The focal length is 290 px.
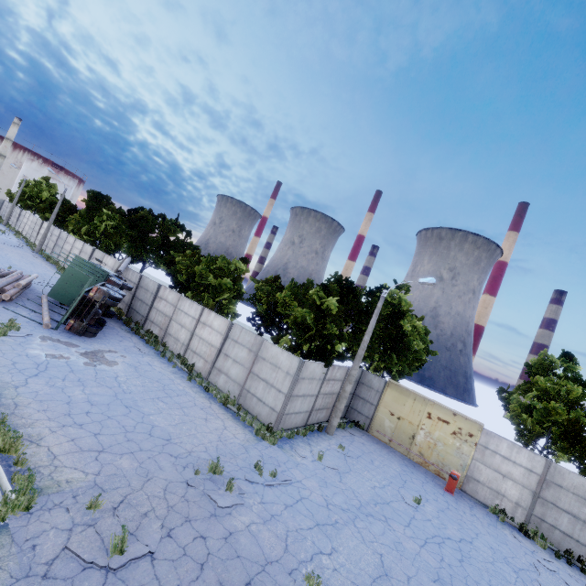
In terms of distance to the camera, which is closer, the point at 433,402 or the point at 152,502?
the point at 152,502

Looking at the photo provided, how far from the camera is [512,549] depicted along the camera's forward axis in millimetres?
12406

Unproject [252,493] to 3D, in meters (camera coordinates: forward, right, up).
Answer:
(9.32, -1.30, -6.36)

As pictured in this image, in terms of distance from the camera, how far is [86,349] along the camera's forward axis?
1486 centimetres

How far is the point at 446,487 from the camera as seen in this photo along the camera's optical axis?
51.2ft

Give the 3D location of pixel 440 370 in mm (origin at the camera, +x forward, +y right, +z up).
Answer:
(74375, 37536, -19640)

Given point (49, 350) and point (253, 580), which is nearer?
point (253, 580)

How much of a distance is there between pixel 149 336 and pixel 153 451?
12.2 m

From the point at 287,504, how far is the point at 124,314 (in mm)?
20255

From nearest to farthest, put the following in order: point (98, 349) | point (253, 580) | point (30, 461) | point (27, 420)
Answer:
point (253, 580), point (30, 461), point (27, 420), point (98, 349)

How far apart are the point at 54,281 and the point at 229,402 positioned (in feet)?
72.6

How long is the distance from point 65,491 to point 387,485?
12549 millimetres

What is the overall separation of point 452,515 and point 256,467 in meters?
9.71

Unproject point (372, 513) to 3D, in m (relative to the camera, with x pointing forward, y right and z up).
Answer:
(10.90, 2.95, -8.19)

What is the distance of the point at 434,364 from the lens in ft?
245

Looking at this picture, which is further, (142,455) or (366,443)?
(366,443)

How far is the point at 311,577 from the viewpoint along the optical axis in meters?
7.01

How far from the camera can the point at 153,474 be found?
27.5 feet

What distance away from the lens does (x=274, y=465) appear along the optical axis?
11258 mm

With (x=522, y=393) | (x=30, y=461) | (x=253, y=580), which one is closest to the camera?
(x=253, y=580)

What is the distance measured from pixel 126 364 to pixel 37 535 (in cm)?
1003

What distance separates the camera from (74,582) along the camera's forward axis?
5164 millimetres

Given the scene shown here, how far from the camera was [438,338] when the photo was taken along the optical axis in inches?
3059
